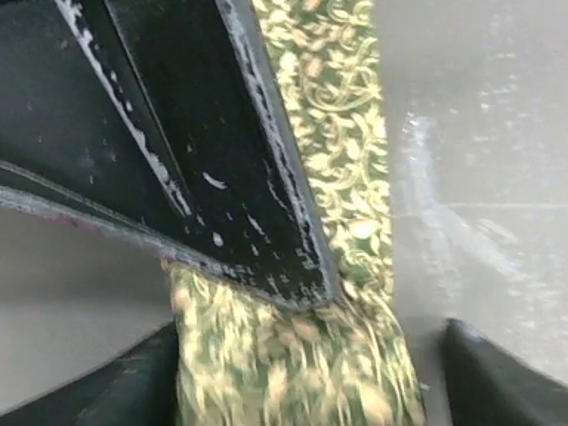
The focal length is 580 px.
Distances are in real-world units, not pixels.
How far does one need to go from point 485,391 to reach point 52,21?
9.9 cm

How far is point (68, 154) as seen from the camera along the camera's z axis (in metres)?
0.105

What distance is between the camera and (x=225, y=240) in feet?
0.371

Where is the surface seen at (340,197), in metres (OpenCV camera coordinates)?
(0.013, -0.003, 0.128)

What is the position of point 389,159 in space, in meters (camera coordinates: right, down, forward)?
(0.028, -0.014, 0.155)

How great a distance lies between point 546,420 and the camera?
0.264 feet

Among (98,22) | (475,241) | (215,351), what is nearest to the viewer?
(98,22)

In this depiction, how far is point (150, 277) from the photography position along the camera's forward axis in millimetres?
155

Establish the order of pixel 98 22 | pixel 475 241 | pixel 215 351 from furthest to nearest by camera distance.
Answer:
pixel 475 241 > pixel 215 351 > pixel 98 22

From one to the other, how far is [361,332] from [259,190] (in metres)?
0.036

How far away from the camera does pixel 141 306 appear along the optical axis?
6.09 inches

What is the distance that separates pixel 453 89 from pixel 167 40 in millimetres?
88

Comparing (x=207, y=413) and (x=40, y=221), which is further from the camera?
(x=40, y=221)

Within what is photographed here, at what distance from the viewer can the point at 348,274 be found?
0.123 metres

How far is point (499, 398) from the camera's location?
3.92 inches

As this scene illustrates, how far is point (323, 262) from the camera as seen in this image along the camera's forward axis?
0.379 feet

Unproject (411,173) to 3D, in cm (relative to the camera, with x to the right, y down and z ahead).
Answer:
(3.4, -1.0, 15.4)

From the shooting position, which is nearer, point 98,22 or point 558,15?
point 98,22

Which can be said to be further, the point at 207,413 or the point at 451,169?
the point at 451,169

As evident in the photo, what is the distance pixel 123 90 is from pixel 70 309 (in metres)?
0.079

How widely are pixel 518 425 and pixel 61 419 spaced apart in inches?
2.82

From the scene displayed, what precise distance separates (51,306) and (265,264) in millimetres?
74

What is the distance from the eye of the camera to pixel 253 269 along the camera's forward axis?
0.115 meters
